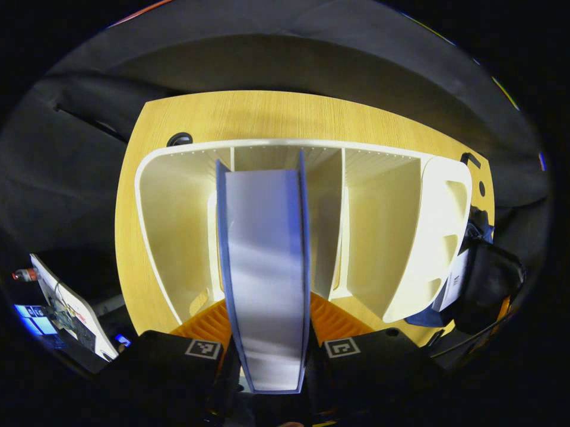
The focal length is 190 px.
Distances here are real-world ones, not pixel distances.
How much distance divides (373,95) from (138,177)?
418 millimetres

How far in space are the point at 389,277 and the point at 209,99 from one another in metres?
0.46

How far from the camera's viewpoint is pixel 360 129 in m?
0.31

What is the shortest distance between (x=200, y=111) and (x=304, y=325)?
406mm

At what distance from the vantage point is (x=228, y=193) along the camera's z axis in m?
0.10

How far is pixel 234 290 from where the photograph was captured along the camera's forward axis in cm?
9.3

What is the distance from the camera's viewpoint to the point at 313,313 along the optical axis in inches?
4.02

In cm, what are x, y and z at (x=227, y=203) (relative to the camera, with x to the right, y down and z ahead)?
(-3.0, -0.6, 9.6)

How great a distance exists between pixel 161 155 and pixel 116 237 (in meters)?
0.31

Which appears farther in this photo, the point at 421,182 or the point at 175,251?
the point at 175,251

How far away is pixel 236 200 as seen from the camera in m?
0.10

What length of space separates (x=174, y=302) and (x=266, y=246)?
149mm

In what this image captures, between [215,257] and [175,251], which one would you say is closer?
[175,251]

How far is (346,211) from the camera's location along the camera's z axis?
306 millimetres

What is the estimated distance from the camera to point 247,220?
0.10m

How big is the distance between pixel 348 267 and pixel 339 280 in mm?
31

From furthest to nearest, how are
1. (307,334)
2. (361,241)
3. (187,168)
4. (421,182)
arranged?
(361,241), (187,168), (421,182), (307,334)

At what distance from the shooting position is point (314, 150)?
13.2cm

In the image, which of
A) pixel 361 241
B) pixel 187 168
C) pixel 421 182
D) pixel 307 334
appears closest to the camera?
pixel 307 334

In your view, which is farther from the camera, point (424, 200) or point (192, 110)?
point (192, 110)

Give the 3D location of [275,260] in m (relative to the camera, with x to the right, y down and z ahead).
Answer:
(-0.005, 0.028, 0.095)

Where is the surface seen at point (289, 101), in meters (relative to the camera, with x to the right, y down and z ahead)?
(0.013, -0.249, 0.307)

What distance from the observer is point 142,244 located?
27.7 cm
